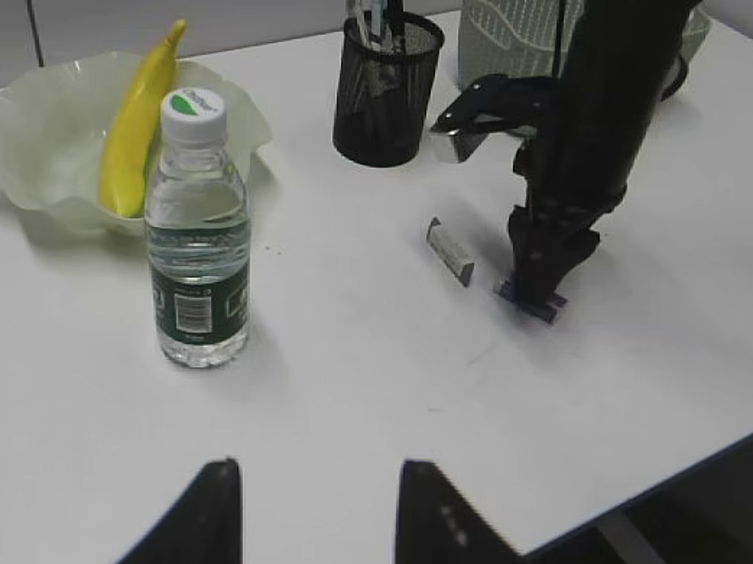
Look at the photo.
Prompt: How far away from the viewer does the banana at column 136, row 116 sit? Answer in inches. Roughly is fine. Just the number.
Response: 22

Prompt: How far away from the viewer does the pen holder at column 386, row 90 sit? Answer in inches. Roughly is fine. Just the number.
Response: 22

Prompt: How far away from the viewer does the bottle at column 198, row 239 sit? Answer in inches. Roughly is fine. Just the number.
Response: 15

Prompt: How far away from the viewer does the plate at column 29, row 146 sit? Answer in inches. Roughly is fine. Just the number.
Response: 22

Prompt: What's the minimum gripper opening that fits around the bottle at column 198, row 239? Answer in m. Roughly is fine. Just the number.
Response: 0.06

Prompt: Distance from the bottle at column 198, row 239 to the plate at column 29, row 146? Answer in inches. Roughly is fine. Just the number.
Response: 10

